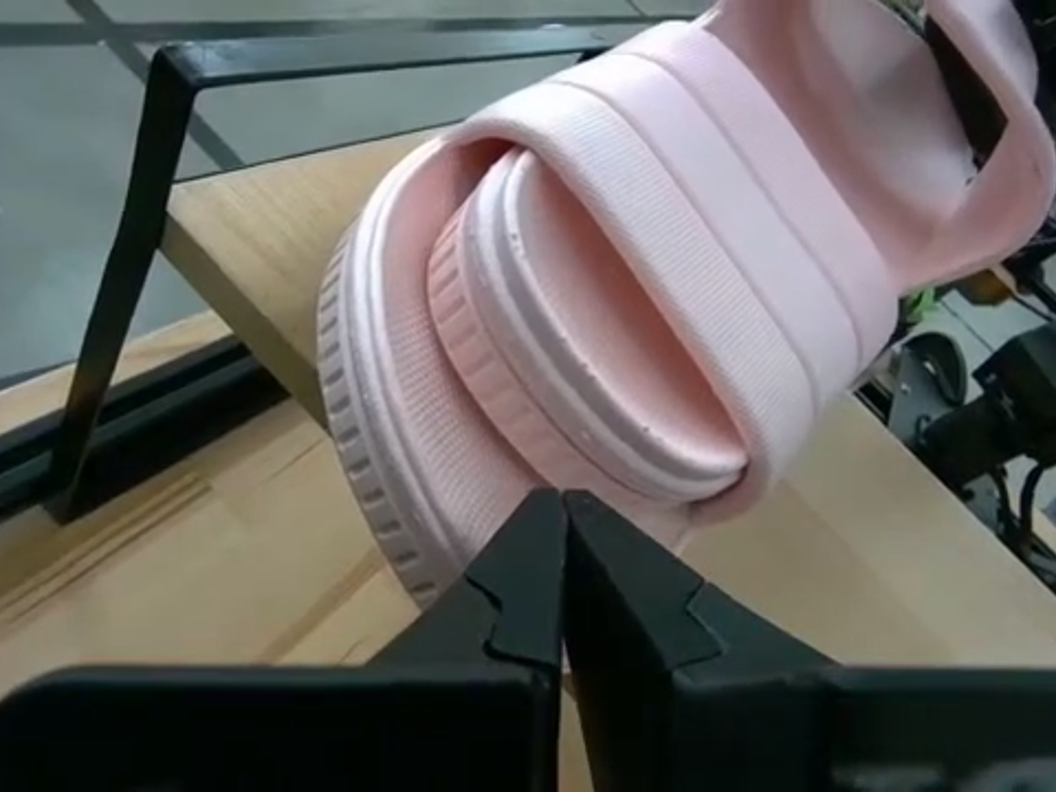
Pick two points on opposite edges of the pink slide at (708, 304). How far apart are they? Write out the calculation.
Physical span ≈ 8.7 cm
Opposite edges: (594, 60), (786, 468)
Span in pixels = √((786 - 594)² + (468 - 60)²) = 451 px
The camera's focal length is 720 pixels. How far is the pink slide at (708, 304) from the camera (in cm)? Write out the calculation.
Distance from the camera = focal length × physical span / span in pixels = 720 × 8.7 / 451 = 13.9 cm
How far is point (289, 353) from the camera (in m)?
0.144
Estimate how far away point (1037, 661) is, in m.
0.233
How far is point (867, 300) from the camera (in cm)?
14.9
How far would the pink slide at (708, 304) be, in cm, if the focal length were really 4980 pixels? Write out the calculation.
Distance from the camera = focal length × physical span / span in pixels = 4980 × 8.7 / 451 = 96.1 cm
